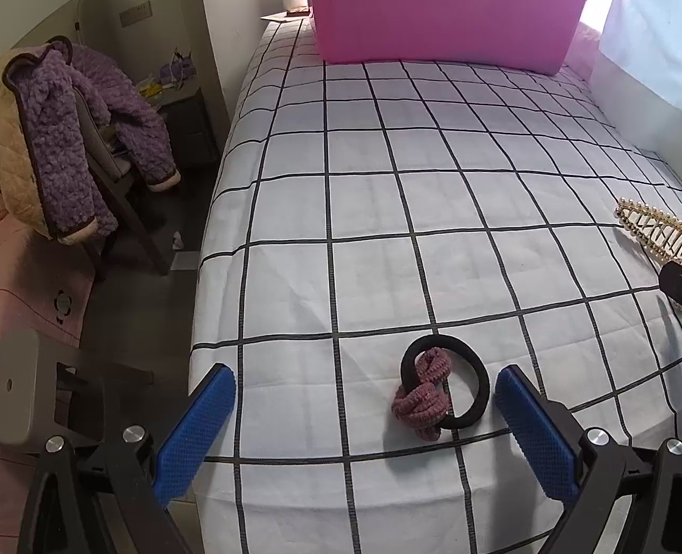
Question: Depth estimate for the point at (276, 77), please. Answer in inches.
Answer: Roughly 10.4 in.

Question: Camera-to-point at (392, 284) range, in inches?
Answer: Roughly 5.2 in.

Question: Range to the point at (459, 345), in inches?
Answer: Roughly 4.3 in.

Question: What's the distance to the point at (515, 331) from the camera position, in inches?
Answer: Roughly 4.5 in.

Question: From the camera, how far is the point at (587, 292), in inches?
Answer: Roughly 4.8 in.

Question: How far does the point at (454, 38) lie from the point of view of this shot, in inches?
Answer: Roughly 9.6 in.

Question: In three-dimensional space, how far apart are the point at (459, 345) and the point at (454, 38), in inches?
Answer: Roughly 12.1 in.

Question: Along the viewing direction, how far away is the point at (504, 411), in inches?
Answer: Roughly 3.7 in.

